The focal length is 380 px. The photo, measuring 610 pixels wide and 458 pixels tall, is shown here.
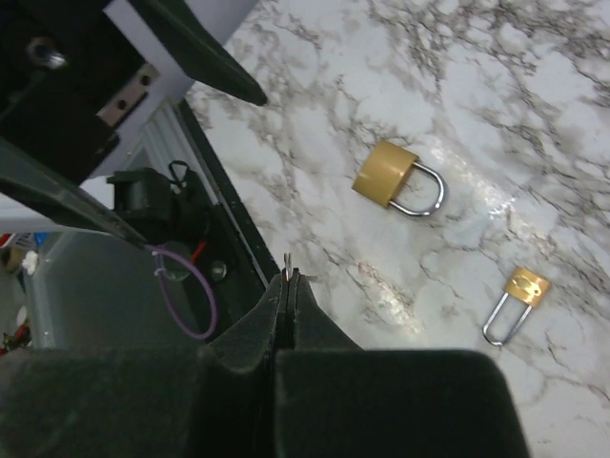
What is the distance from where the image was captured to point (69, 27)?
18.0cm

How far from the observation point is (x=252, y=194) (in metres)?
0.541

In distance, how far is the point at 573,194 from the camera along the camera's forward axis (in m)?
0.329

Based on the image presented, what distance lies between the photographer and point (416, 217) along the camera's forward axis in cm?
40.2

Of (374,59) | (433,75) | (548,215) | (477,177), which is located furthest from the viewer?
(374,59)

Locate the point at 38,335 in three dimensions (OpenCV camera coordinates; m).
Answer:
(-0.590, 0.229, 0.811)

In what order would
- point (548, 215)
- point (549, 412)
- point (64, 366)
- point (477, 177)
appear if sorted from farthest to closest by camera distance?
point (477, 177), point (548, 215), point (549, 412), point (64, 366)

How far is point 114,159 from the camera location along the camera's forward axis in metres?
0.755

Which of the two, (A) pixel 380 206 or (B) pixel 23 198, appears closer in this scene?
(B) pixel 23 198

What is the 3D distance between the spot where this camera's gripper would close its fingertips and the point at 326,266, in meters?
0.306

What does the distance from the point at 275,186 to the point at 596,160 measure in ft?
1.166

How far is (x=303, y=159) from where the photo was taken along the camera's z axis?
0.501 metres

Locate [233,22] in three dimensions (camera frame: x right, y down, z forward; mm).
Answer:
(-130, -363, 646)

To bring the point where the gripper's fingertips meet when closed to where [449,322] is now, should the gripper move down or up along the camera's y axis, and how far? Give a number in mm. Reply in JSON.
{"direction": "down", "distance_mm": 70}

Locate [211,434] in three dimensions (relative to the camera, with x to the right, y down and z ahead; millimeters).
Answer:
(-10, 22, 40)

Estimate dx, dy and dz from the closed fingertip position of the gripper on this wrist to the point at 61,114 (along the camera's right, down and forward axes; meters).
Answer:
(-0.120, -0.080, 0.041)

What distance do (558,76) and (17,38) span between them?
41.9cm

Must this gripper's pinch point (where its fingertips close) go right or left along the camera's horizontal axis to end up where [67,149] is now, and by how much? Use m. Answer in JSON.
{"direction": "left", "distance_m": 0.122}

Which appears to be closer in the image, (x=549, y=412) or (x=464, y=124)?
(x=549, y=412)

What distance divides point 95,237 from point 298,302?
2.543ft

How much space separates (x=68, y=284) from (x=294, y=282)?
826 mm

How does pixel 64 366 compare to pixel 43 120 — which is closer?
pixel 64 366

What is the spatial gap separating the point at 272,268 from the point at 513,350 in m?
0.291

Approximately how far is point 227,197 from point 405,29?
0.333 metres

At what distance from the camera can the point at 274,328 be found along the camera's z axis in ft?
0.294

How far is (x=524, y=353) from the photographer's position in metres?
0.326

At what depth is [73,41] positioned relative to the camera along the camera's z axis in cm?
18.5
